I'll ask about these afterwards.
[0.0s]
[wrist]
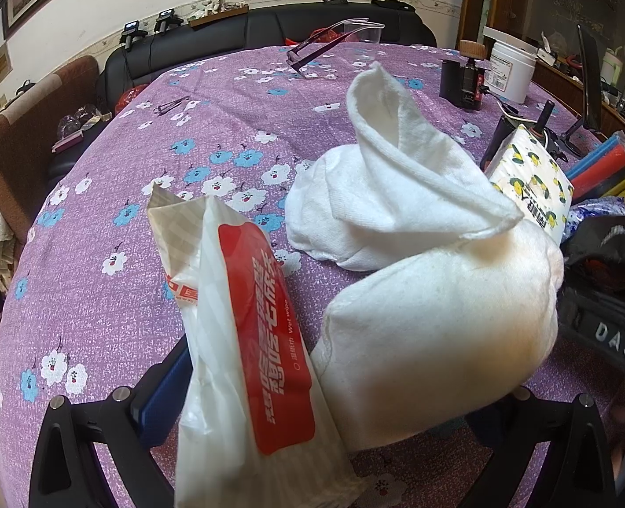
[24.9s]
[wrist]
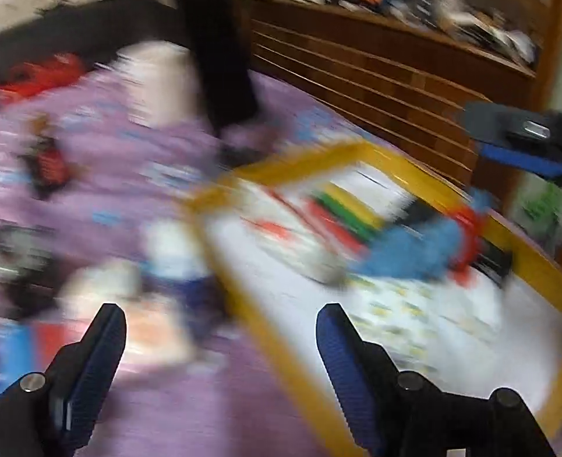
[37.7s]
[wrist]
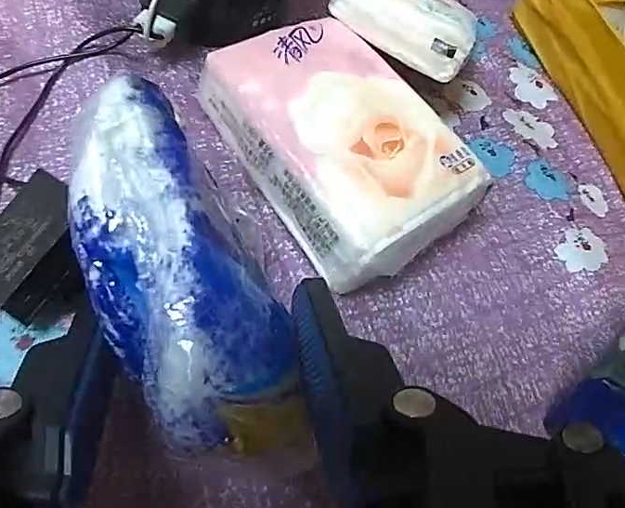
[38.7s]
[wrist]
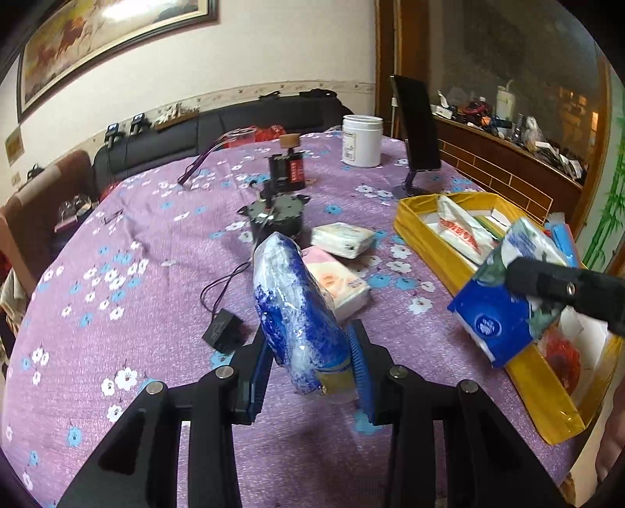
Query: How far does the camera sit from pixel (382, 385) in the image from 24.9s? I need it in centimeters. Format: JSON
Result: {"value_cm": 8.1}
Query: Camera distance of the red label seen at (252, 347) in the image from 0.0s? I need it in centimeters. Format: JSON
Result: {"value_cm": 6.9}
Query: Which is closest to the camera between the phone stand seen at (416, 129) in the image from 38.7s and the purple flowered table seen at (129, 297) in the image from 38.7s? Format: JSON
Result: {"value": "purple flowered table"}
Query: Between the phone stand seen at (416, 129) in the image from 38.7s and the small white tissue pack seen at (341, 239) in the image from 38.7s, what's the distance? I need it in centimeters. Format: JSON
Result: {"value_cm": 24.1}
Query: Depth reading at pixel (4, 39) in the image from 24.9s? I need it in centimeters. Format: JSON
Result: {"value_cm": 99.5}
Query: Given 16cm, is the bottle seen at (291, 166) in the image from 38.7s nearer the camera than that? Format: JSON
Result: {"value": false}
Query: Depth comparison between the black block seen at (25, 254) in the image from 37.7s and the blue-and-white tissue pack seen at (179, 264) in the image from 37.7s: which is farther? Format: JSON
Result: {"value": "black block"}
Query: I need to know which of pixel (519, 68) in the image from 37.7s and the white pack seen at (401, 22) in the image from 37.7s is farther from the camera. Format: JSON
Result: {"value": "pixel (519, 68) in the image from 37.7s"}
